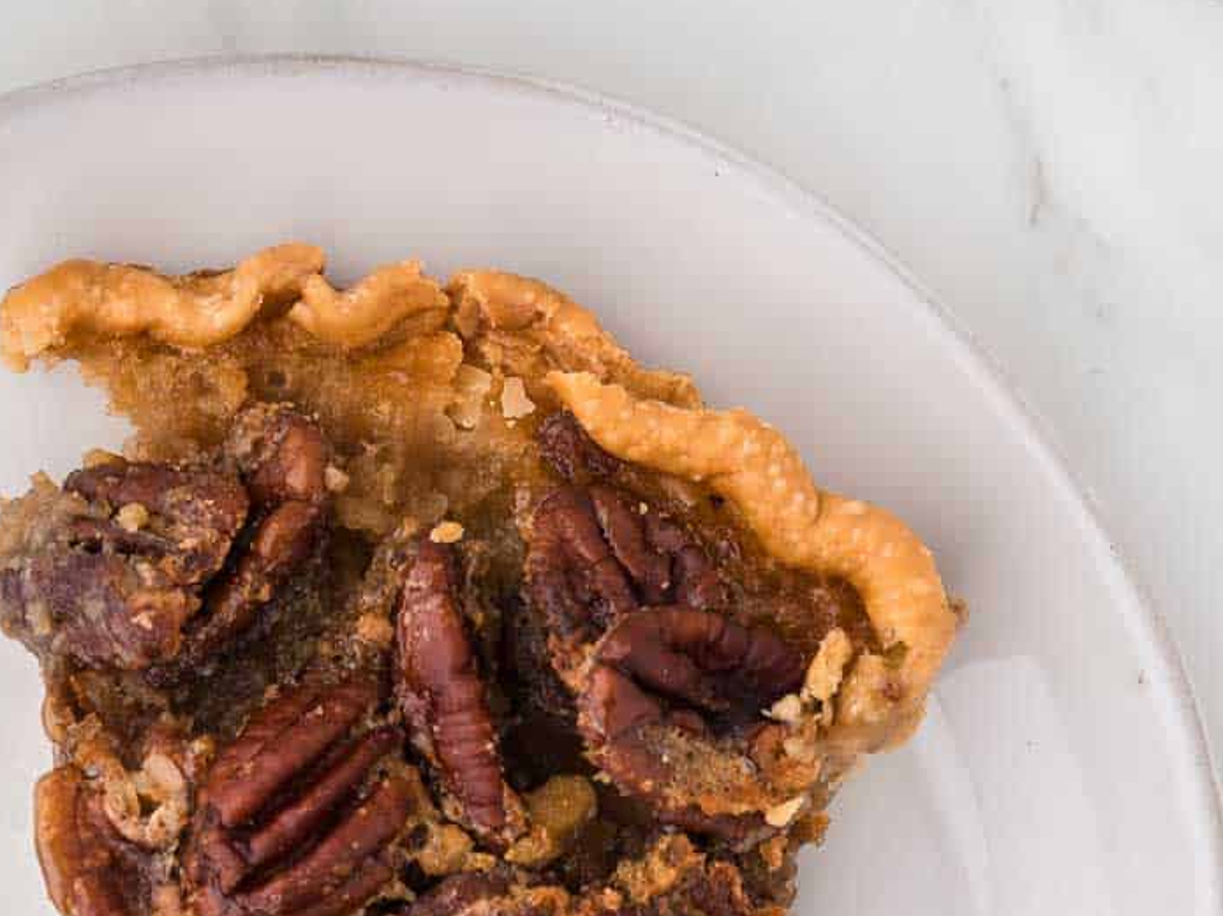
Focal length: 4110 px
From the lens, the golden brown pie crust at [522, 376] is about 0.424 m away.
The true length of the golden brown pie crust at [522, 376], not its pixel size, is 0.096 m.
The camera is separated from the broken piece of pie at [392, 851] by 0.405 m.
